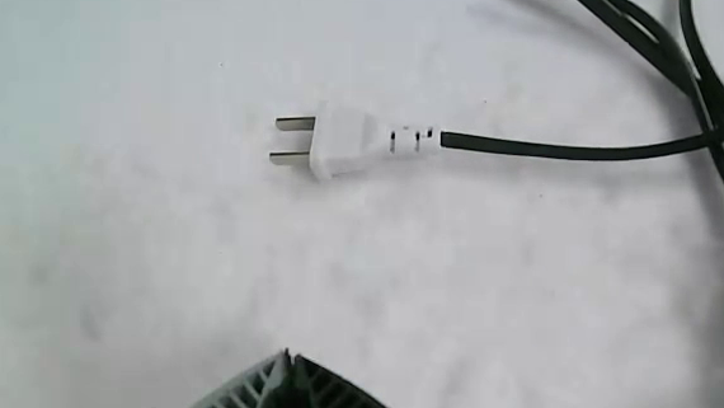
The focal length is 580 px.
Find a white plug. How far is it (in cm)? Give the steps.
Position in the image: (351, 141)
Endpoints: (350, 172), (361, 112)
Size in pixels = sqrt((361 - 350)^2 + (172 - 112)^2) = 61 px
Real size ≈ 1.7 cm
Distance = focal length * real size / size in pixels = 580 * 1.7 / 61 = 16.2 cm
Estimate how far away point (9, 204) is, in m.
0.175
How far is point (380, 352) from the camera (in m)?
0.145
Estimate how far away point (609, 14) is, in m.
0.161
